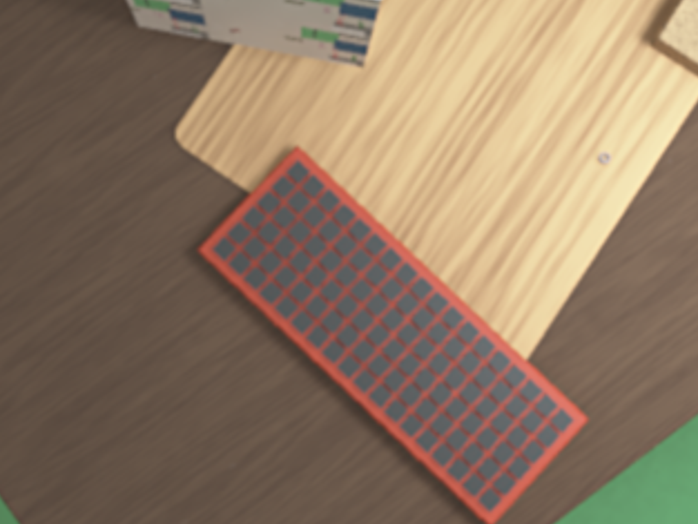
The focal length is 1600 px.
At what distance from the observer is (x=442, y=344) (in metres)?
1.43

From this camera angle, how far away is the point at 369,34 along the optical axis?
130.3cm

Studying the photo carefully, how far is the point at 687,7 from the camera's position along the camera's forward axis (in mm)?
1427

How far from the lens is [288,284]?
142.0cm

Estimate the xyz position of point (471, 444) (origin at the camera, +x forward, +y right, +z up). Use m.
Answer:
(1.418, 0.109, -0.162)

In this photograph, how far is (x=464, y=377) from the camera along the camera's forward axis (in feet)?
4.66

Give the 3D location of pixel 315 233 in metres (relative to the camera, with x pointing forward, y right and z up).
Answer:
(1.427, -0.030, 0.026)

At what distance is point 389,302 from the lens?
142.5cm

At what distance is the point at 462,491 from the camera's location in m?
1.42

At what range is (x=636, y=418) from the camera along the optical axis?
144.4 centimetres

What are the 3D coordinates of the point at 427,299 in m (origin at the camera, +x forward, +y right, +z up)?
(1.427, 0.070, -0.034)

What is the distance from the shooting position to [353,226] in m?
1.43
